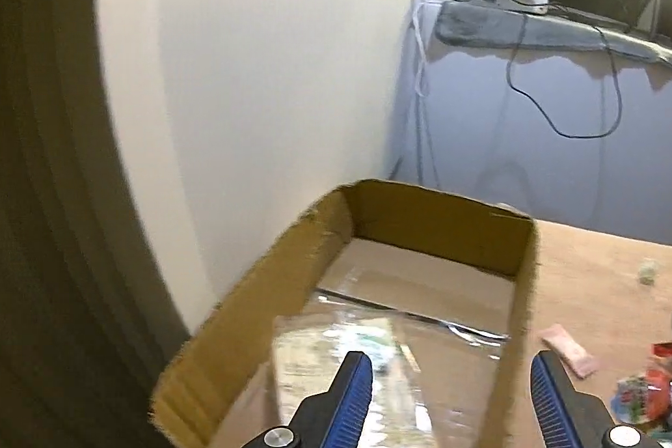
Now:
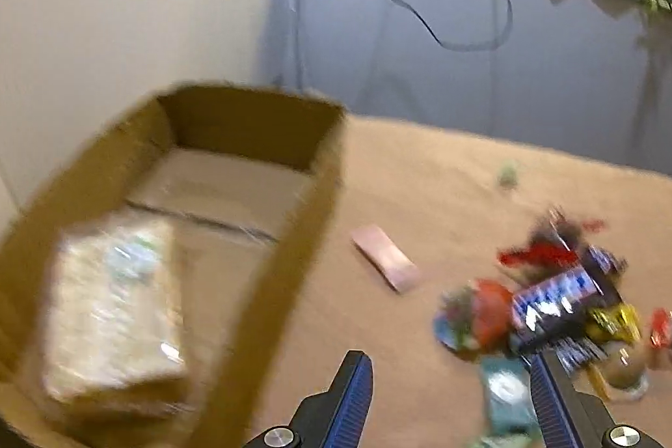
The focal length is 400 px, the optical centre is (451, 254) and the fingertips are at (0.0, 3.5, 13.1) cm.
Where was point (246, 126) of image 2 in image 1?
[433, 226]
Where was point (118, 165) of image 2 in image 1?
[308, 252]
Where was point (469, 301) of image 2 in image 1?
[640, 387]
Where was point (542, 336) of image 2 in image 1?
out of view
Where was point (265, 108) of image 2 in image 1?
[450, 208]
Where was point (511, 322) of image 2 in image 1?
[670, 402]
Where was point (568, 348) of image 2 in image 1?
out of view
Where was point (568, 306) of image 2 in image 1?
out of view
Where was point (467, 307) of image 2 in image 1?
[638, 391]
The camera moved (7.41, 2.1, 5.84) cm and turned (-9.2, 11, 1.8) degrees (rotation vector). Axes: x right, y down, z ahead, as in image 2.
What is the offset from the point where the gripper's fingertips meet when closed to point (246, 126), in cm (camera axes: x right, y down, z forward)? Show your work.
In image 1: (433, 226)
Lens distortion: too large to triangulate
Depth ~ 26.7 cm
Right of the camera ~ -15.7 cm
Down from the camera ~ -9.8 cm
Offset = (right, down, depth) - fingertips = (-15.7, -9.8, 26.7) - (0.0, 3.5, 13.1) = (-15.7, -13.3, 13.6) cm
Is that point where the fingertips would close? no
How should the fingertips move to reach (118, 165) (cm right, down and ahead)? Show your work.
In image 1: (308, 252)
Lens distortion: too large to triangulate
Depth ~ 20.7 cm
Right of the camera ~ -23.9 cm
Down from the camera ~ -6.4 cm
Offset = (right, down, depth) - fingertips = (-23.9, -6.4, 20.7) - (0.0, 3.5, 13.1) = (-23.9, -9.9, 7.6) cm
Is that point where the fingertips would close? no
